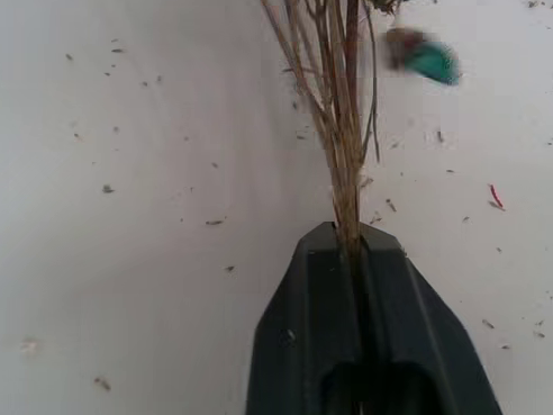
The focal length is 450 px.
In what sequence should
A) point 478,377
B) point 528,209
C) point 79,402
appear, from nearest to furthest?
point 478,377
point 79,402
point 528,209

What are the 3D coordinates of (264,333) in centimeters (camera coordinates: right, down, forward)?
(-0.2, 2.0, 6.9)

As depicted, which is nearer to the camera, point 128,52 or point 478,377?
point 478,377

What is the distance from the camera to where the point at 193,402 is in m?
0.098

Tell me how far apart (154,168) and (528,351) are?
0.107 m

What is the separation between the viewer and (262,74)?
0.116 meters

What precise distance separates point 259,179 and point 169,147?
0.077 feet

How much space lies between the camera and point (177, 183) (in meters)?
0.109

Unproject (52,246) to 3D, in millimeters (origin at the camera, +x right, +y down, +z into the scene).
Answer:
(-52, 9, 104)

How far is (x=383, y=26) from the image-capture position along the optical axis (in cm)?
12.4

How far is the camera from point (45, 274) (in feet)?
0.336

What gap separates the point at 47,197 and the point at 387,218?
0.083 metres

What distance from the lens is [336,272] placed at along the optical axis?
77mm

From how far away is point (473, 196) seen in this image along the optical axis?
0.119 metres

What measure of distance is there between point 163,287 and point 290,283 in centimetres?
4.0

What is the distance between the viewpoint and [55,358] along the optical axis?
0.324 ft

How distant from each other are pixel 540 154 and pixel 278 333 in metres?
0.101

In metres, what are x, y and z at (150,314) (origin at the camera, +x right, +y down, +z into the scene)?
(-0.029, 0.025, 0.102)

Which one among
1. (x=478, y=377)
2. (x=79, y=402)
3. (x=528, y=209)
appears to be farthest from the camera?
(x=528, y=209)

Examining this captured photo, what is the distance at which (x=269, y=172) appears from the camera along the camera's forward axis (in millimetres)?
112

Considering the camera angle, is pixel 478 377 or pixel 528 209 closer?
pixel 478 377

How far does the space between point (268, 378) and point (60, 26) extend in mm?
104
